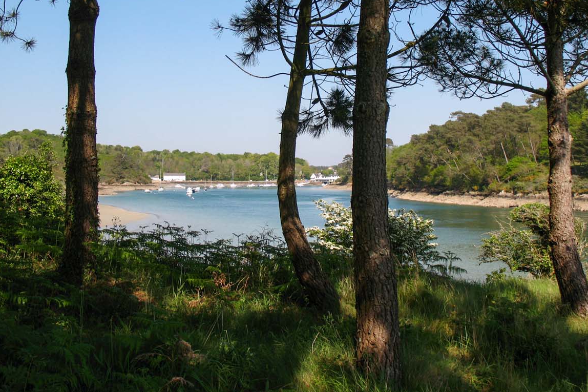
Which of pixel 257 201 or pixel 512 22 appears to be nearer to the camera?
pixel 512 22

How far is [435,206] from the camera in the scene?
55511 mm

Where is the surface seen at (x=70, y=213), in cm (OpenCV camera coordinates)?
(-223, 17, 453)

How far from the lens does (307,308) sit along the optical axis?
14.6ft

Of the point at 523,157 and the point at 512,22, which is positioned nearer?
the point at 512,22

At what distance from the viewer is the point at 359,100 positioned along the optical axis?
119 inches

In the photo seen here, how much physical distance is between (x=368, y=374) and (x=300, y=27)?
4.02m

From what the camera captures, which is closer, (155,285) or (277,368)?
(277,368)

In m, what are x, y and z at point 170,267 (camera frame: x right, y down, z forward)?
(-1.47, 0.85, 5.37)

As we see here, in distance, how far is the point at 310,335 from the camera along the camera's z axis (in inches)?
140

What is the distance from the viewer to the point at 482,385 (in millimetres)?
2855

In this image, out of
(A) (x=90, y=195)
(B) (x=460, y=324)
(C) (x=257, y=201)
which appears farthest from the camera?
(C) (x=257, y=201)

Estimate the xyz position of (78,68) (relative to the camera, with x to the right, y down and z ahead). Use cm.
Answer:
(-217, -129, 453)

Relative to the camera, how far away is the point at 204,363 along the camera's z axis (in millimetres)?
2678

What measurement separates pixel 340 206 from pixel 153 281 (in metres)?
7.61

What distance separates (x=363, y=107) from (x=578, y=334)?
2.91 meters

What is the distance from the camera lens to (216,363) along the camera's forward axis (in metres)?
2.80

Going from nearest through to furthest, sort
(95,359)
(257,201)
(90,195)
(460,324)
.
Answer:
(95,359) → (460,324) → (90,195) → (257,201)

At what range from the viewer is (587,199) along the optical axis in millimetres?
44813

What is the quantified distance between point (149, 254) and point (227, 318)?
2.35m

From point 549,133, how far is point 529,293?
203cm

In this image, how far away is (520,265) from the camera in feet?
29.2

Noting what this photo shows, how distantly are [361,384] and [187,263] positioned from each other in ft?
10.9
